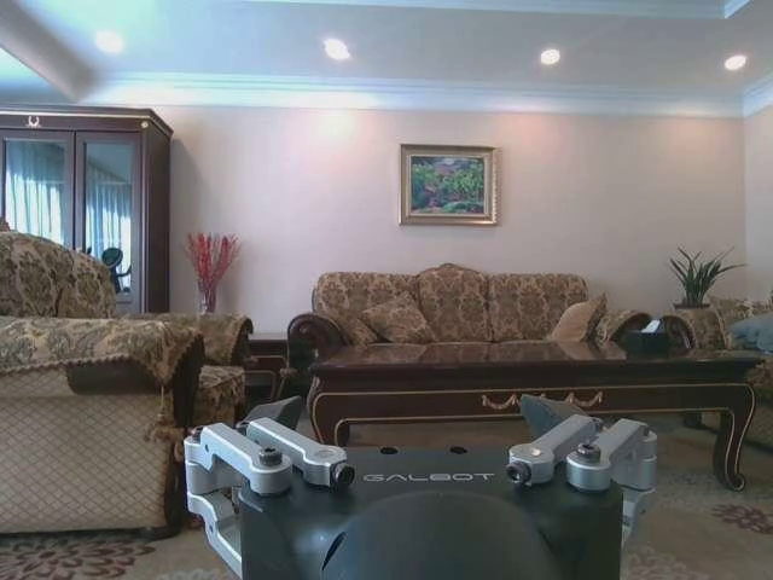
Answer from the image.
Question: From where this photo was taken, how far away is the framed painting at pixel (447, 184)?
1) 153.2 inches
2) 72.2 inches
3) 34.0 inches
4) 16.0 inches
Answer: 1)

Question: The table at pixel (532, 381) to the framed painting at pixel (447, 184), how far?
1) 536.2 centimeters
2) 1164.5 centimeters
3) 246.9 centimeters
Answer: 3)

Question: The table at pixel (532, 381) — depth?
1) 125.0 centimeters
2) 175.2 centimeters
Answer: 2)

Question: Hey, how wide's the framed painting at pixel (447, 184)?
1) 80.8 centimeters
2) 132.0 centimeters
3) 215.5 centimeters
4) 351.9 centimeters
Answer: 1)

